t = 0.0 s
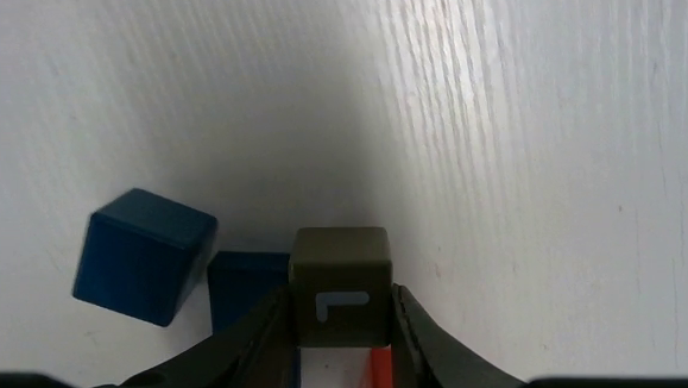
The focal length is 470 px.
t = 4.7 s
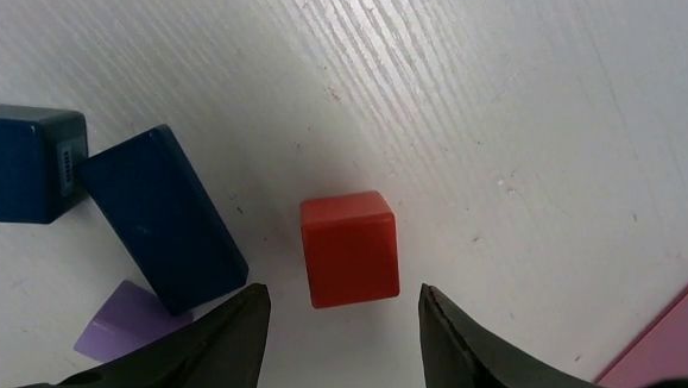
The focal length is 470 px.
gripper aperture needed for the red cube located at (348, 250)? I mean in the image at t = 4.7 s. Just about 2.9 cm.
